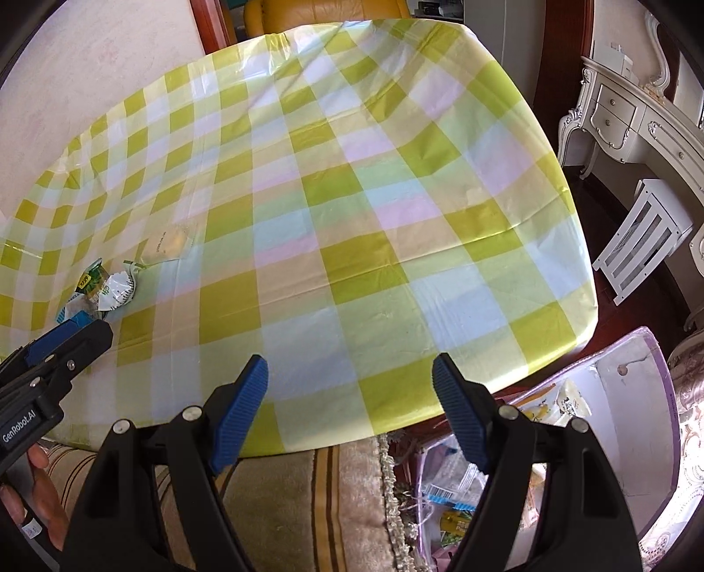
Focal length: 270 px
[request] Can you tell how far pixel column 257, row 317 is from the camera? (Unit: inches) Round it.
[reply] Somewhere near 8 inches.
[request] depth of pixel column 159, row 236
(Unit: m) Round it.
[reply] About 0.23 metres.
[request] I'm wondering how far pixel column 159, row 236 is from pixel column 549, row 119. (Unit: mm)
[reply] Estimated: 1681 millimetres.
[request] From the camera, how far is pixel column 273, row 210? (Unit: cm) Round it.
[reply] Roughly 25 centimetres.
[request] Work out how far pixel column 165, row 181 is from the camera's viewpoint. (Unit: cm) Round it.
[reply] Somewhere near 33 centimetres.
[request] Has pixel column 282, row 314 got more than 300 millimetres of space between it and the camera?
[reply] no
